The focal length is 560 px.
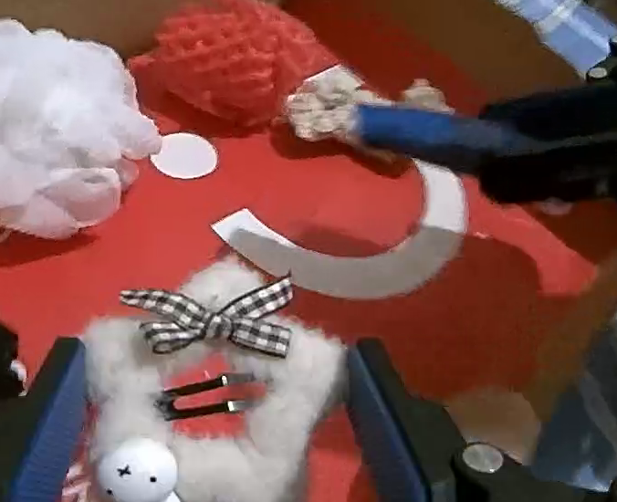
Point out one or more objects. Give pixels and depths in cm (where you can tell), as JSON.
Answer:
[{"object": "white fluffy star-shaped toy", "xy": [215, 423]}, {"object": "red cardboard box", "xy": [398, 332], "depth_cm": 22.6}, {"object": "checked ribbon bow", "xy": [205, 319], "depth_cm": 11.5}]

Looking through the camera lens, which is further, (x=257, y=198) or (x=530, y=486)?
(x=257, y=198)

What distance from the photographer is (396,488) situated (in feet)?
0.280

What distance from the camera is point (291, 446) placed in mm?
110

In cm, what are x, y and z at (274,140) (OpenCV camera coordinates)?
(-1.7, -5.5, 27.5)

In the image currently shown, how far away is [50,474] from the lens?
81 mm

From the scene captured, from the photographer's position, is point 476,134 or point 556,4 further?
point 556,4

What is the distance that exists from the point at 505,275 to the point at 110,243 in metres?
0.179

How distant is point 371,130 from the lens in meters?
0.170

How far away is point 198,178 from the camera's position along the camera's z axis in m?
0.251

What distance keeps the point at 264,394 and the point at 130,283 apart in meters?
0.118

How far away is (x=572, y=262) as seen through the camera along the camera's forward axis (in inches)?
10.50

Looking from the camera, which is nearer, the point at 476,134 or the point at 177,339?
the point at 177,339

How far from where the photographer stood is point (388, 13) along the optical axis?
309mm

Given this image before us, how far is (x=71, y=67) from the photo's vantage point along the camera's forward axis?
0.621ft

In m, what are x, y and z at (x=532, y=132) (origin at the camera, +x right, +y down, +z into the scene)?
(0.078, -0.038, 0.178)

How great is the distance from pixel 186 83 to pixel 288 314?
0.400 ft

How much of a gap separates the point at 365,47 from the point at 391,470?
0.282 meters
